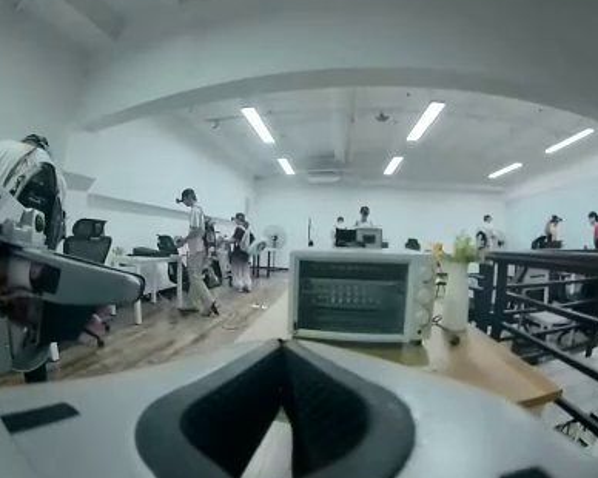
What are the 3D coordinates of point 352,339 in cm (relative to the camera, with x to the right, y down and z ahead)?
(15.3, 29.0, 63.6)

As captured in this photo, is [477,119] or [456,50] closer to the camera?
[456,50]

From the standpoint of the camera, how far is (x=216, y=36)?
4.622 feet

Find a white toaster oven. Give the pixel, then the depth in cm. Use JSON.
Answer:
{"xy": [362, 295], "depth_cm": 66.1}

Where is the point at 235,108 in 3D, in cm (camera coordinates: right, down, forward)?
(-105.5, -216.8, 343.4)

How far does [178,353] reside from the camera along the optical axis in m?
1.828

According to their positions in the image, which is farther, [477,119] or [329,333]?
[477,119]

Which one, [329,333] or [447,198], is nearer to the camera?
[329,333]

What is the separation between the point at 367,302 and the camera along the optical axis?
2.165 ft

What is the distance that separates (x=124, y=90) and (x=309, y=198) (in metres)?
4.526

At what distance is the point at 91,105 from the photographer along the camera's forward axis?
1.634m

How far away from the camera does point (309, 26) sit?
4.251 ft

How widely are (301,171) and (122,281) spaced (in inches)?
225.88

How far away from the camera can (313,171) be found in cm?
558.0

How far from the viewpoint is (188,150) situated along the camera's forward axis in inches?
145.86

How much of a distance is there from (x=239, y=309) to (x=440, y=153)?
217.70 inches

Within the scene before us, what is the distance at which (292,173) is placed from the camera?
5.618 metres

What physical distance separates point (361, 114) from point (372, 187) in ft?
6.262
